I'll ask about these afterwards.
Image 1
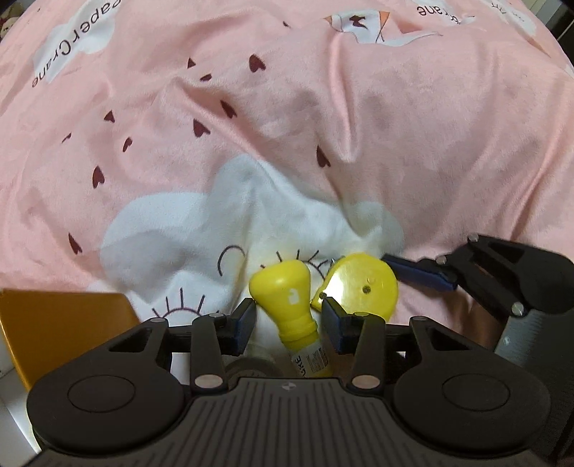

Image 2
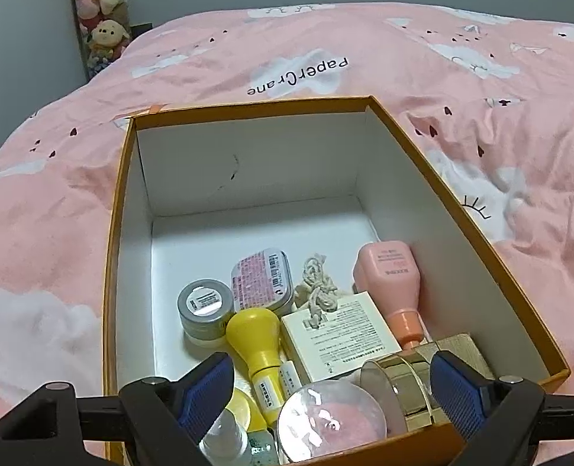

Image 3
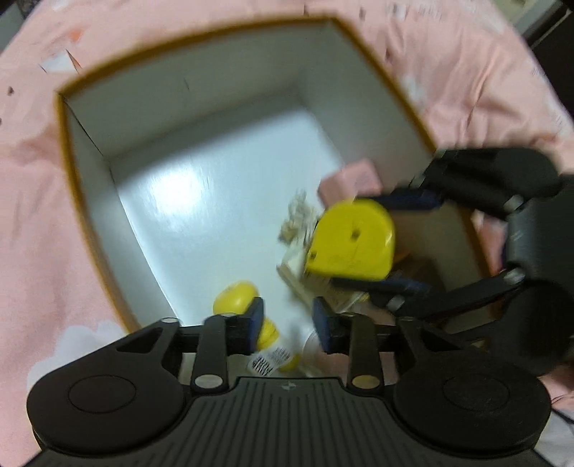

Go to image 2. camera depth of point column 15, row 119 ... 1499 millimetres
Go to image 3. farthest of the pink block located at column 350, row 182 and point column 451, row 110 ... Point column 451, row 110
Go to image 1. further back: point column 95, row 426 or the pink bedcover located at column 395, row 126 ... The pink bedcover located at column 395, row 126
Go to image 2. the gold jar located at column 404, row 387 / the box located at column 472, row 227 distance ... 105 millimetres
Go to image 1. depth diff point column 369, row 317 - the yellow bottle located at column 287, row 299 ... -44 millimetres
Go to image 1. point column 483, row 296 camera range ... 120 millimetres
